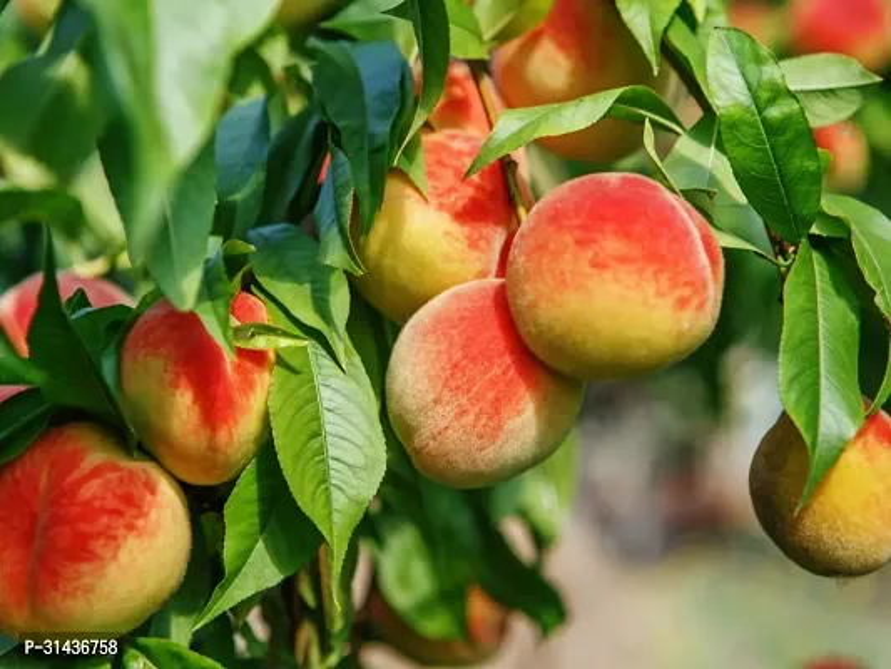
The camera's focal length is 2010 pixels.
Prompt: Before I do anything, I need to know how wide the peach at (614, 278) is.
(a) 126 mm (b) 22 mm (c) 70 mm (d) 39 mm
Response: c

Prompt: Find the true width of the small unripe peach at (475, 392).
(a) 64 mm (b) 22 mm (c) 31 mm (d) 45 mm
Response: a

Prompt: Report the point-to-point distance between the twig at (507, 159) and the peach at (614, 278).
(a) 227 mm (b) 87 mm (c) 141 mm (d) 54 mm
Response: b

